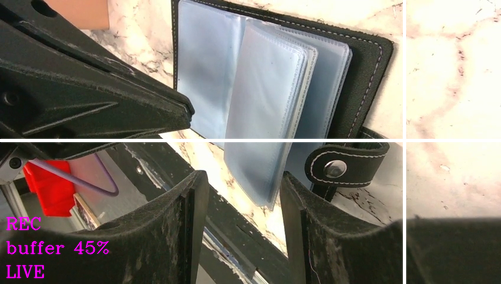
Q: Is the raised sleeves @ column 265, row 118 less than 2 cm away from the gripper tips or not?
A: nope
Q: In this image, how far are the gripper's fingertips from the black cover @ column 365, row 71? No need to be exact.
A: roughly 8 cm
